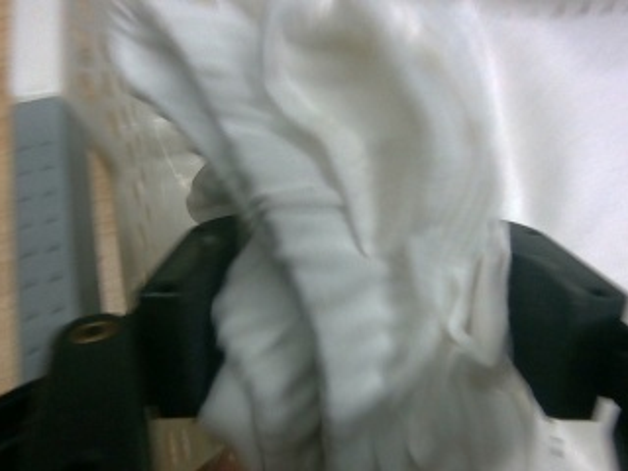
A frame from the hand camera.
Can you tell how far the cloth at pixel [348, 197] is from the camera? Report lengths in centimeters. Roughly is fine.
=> 9 cm
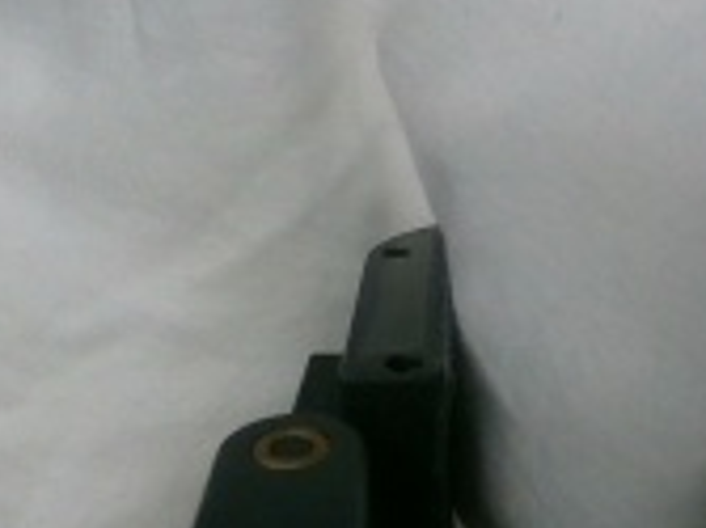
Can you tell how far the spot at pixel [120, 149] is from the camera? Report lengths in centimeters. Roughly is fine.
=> 14 cm
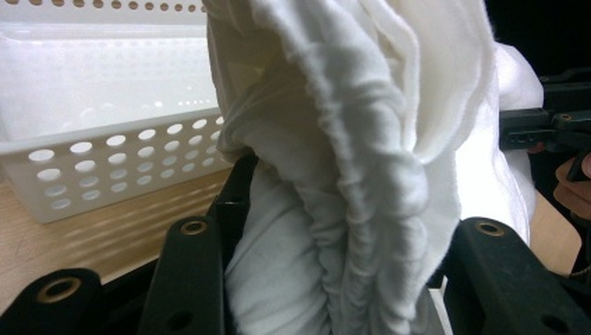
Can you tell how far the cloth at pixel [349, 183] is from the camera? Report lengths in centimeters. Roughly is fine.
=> 6 cm
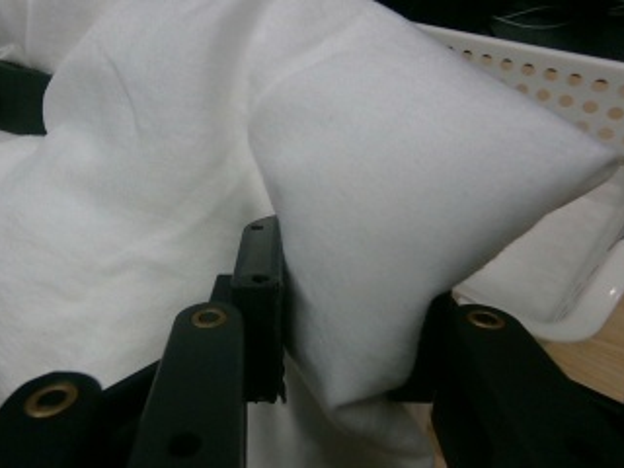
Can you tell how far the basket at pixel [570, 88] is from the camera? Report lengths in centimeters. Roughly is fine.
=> 30 cm
